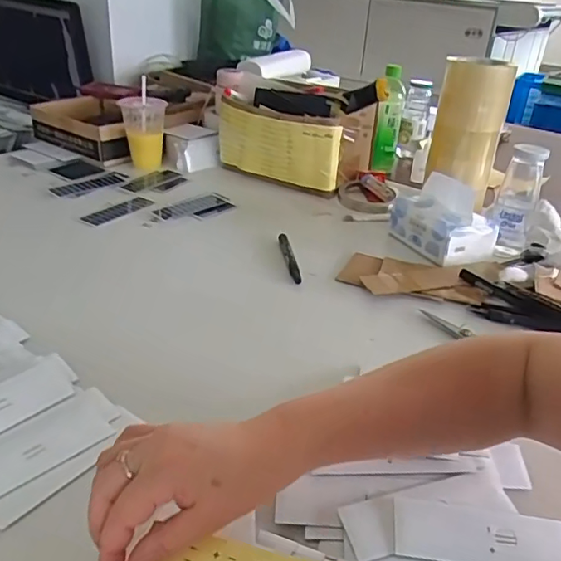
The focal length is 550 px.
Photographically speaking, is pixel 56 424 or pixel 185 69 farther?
pixel 185 69

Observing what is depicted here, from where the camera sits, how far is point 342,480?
429 millimetres

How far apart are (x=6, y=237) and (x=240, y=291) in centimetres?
35.8

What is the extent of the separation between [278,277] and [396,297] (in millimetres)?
159

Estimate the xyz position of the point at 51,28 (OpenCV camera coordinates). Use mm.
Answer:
(-548, -602, 1346)

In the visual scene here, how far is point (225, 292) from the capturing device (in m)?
0.719

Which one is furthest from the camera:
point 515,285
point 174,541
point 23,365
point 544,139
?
point 544,139

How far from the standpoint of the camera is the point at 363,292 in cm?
70.8

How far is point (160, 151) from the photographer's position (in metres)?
1.048

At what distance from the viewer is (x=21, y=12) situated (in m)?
1.360

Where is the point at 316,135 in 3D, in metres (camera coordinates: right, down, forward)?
(0.062, -0.247, 0.938)

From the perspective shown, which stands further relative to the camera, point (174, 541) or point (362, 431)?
point (362, 431)

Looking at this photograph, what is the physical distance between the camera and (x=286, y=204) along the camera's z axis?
3.131 feet

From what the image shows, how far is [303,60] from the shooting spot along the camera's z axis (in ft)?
4.413

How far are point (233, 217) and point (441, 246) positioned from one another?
12.99 inches

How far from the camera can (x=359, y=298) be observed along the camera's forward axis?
0.698 metres

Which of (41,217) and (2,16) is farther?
(2,16)

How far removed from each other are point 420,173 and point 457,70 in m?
0.239

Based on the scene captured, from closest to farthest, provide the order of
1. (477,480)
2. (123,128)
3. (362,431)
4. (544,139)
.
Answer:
1. (362,431)
2. (477,480)
3. (123,128)
4. (544,139)

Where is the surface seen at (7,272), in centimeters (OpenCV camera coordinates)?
(-36.4, -1.0, 74.8)

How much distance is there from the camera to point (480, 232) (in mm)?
780

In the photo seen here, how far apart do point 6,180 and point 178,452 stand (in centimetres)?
81.4

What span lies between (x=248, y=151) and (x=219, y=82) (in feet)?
0.683
